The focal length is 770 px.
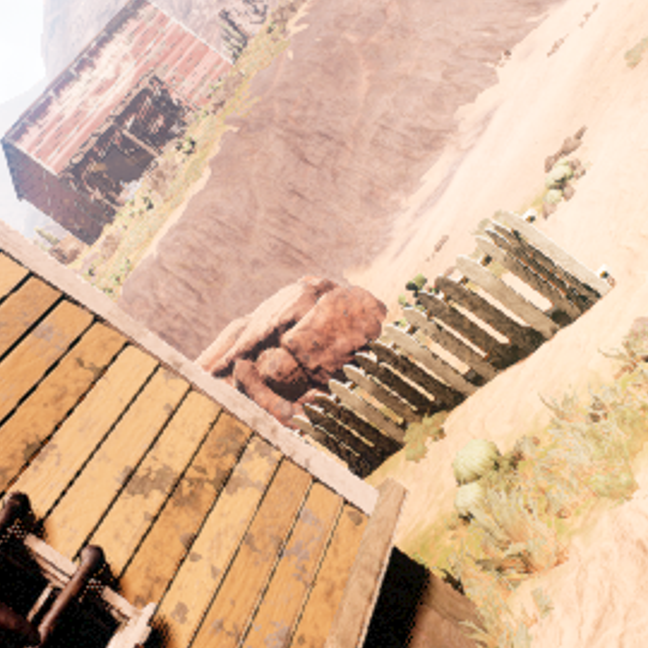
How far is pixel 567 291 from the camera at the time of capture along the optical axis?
6268mm

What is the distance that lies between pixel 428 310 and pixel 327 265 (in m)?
11.1

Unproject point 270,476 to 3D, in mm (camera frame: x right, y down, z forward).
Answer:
(-308, 812, 4198)

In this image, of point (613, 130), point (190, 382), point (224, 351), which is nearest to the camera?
point (190, 382)

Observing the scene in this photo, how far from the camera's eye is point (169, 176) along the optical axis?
74.4 ft

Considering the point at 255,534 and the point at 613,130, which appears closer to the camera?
the point at 255,534

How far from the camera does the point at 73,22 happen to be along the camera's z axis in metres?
74.4

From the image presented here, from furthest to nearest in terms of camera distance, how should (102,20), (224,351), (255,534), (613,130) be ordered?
(102,20), (224,351), (613,130), (255,534)

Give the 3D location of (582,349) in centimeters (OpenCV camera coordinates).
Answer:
(192, 17, 598)

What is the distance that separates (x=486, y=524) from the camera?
4729 mm

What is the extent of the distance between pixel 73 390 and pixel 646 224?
4.72 m

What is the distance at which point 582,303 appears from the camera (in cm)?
629

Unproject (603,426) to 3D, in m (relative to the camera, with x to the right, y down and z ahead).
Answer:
(1.63, 0.59, 4.71)

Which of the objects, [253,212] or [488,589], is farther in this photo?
[253,212]

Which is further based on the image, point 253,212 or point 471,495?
point 253,212

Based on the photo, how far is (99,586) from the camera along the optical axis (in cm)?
337

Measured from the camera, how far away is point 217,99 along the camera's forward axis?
2162 centimetres

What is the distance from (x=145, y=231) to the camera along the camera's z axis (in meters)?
21.9

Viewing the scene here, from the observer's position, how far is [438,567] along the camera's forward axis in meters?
5.18

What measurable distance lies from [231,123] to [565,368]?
1628 cm

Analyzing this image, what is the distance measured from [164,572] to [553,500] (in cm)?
236

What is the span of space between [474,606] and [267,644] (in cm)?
146

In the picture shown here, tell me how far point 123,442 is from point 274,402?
28.5 feet
